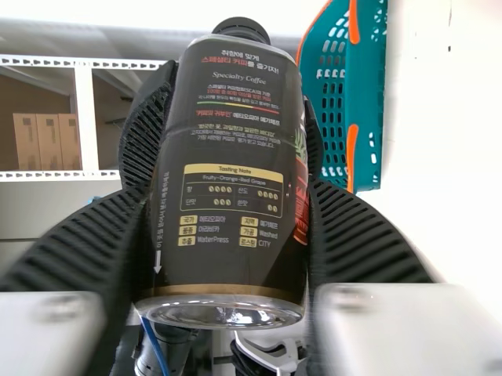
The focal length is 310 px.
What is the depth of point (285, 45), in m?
1.154
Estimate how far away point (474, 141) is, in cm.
32.9
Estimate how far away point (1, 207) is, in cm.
254.3
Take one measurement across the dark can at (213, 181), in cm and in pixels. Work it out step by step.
Real size ≈ 5.1 cm
Edges: (154, 174), (307, 194)
Size in pixels = √((307 − 154)² + (194 − 174)²) = 154 px
